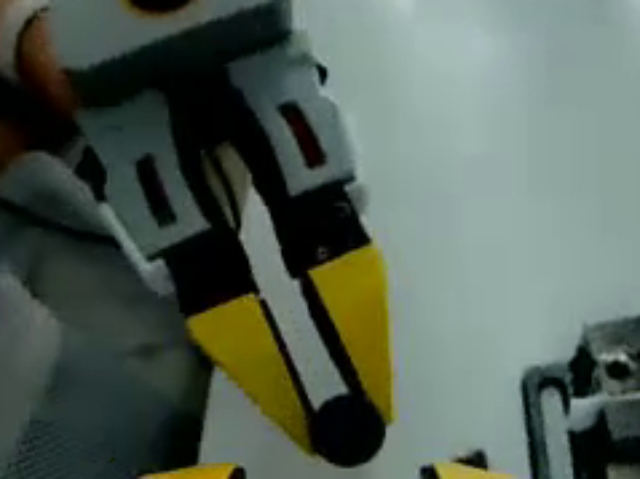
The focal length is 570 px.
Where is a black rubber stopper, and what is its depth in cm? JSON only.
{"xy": [349, 432], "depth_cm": 13.3}
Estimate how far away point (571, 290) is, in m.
0.30
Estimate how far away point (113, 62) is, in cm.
16.6
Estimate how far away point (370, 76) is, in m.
0.52
